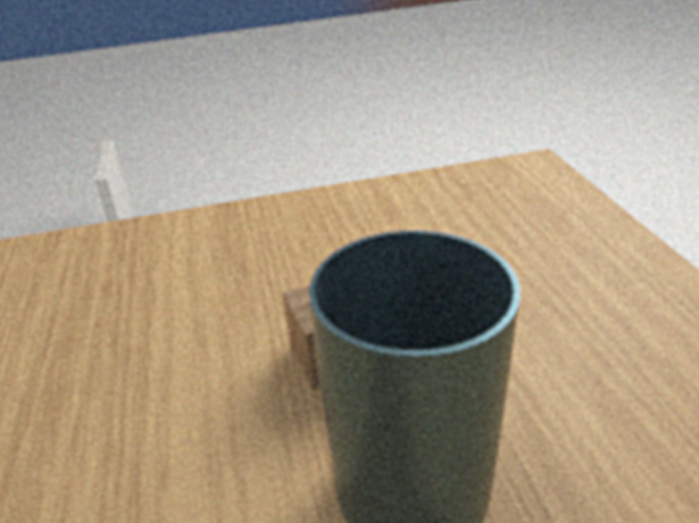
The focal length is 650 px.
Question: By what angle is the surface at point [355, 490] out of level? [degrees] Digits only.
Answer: 88

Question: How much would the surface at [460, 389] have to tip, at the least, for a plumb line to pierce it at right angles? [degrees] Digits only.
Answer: 89

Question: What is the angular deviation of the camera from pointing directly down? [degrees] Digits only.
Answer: 56

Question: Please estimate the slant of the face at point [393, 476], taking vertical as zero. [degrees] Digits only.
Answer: 1

